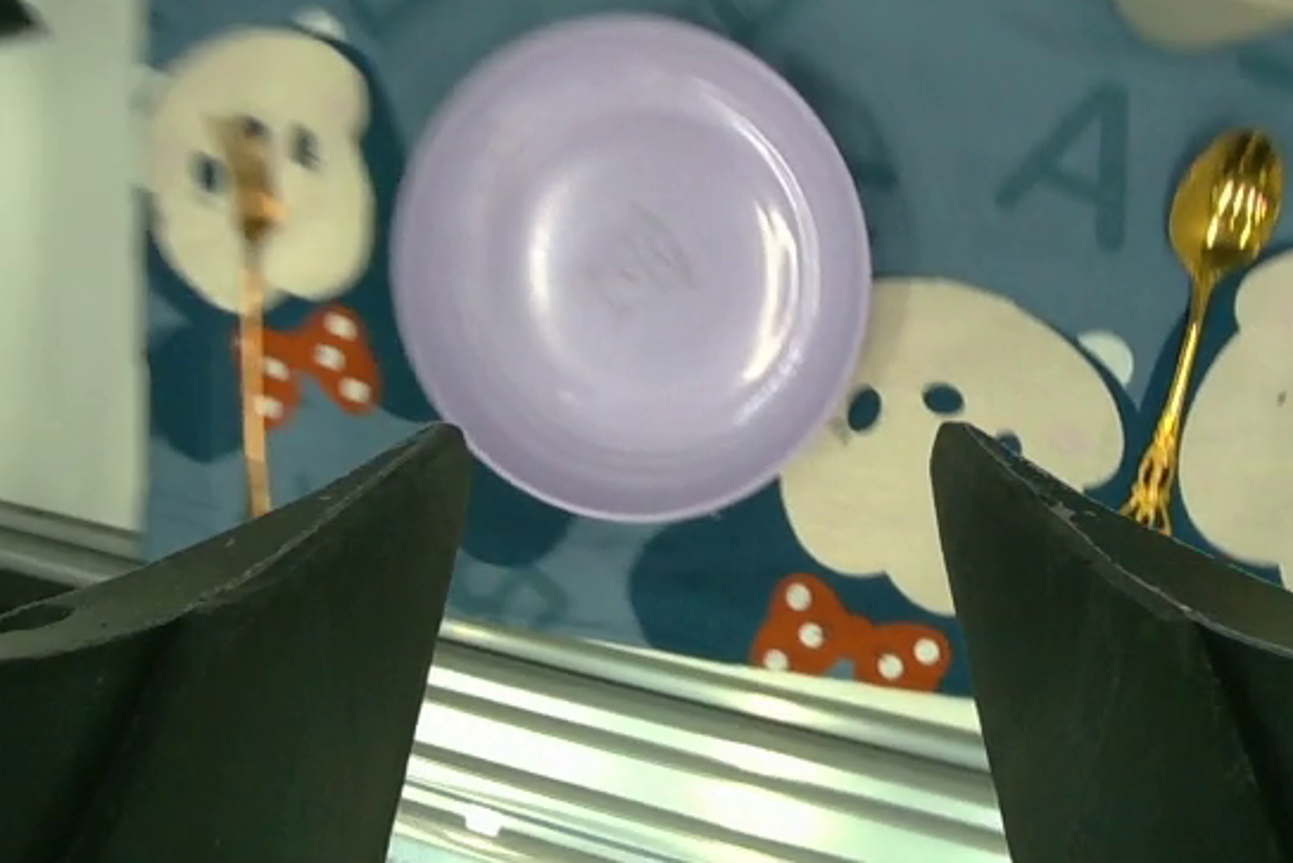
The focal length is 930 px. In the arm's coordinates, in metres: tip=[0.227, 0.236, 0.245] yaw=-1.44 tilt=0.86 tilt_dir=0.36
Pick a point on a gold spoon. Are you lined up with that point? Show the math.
Gold spoon: pixel (1225, 210)
Spot straight below the gripper: (845, 346)
Offset right in the picture ≈ 0.133 m
Offset up in the picture ≈ 0.051 m
Picture right, in the arm's axes = (cos(yaw), sin(yaw)) = (cos(-1.44), sin(-1.44)) = (0.130, -0.991)
Picture up, in the arm's axes = (-sin(yaw), cos(yaw)) = (0.991, 0.130)
Move = offset right × picture right + offset up × picture up = 0.133 × (0.130, -0.991) + 0.051 × (0.991, 0.130) = (0.068, -0.125) m
Goal = tip + move = (0.227, 0.236) + (0.068, -0.125) = (0.295, 0.111) m
Length of the move = √(0.068² + (-0.125)²) = 0.142 m
Lined up (within 0.02 m)? 0.142 ≥ 0.02, so no
